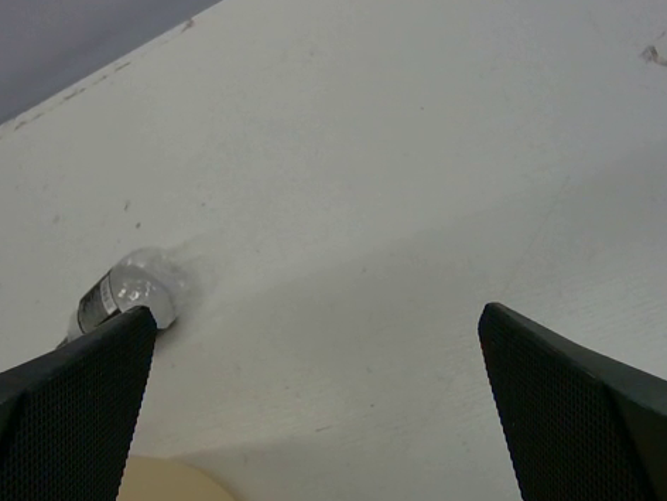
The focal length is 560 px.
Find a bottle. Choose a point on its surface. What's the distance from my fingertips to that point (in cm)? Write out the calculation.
Where the fingertips would meet: pixel (316, 306), depth ≈ 14.9 cm
Bottle: pixel (143, 279), depth ≈ 41.2 cm
Ahead = object depth - fingertip depth = 41.2 - 14.9 = 26.3 cm
Right of the fingertips ≈ -13.1 cm
Down from the fingertips ≈ 1.2 cm
Distance = sqrt(ahead^2 + right^2 + down^2) = sqrt(26.3^2 + (-13.1)^2 + 1.2^2) = 29.4 cm
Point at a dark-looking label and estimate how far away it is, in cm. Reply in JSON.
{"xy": [95, 307], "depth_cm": 41.9}
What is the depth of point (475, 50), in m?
0.428
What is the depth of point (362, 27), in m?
0.477
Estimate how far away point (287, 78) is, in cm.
49.2
